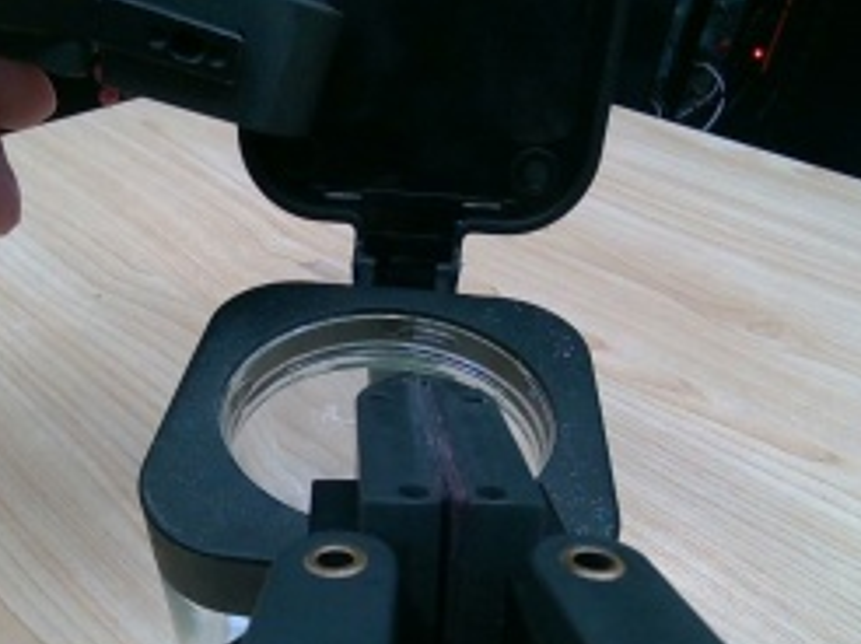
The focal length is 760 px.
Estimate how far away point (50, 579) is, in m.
0.199
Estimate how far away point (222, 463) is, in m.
0.118
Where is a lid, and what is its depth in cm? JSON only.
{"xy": [453, 145], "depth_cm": 15.0}
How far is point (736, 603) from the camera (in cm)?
19.8
